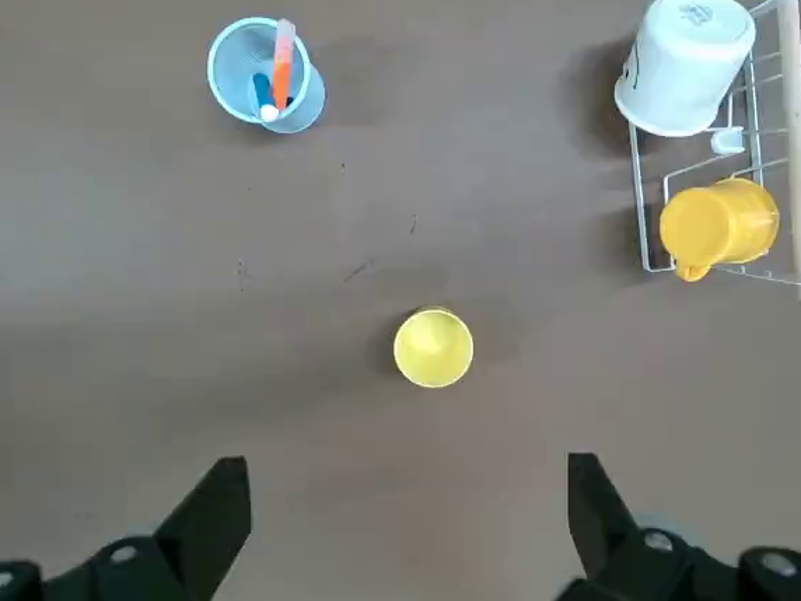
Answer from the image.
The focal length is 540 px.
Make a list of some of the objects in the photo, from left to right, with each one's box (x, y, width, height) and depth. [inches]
- light blue cup: [207, 17, 118, 116], 19.5 in
- blue marker: [252, 73, 27, 49], 17.9 in
- orange marker: [273, 18, 22, 87], 17.9 in
- yellow cup: [393, 307, 80, 81], 22.4 in
- yellow cup: [660, 178, 119, 104], 16.7 in

